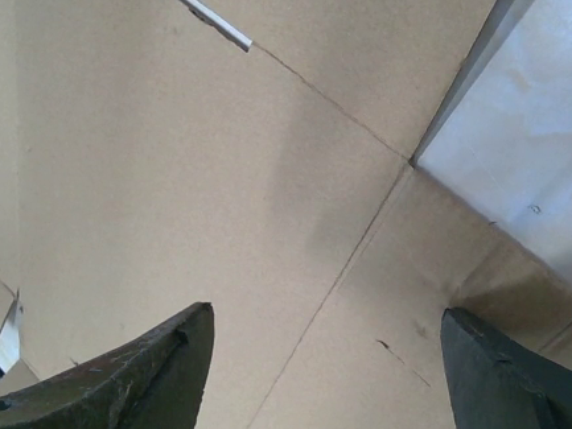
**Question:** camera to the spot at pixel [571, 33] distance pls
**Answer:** approx. 10cm

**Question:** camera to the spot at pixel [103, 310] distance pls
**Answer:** approx. 29cm

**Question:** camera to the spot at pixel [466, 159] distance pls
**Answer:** approx. 13cm

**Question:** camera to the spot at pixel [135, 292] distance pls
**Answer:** approx. 26cm

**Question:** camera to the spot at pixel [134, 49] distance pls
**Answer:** approx. 19cm

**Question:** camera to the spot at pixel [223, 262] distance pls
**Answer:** approx. 20cm

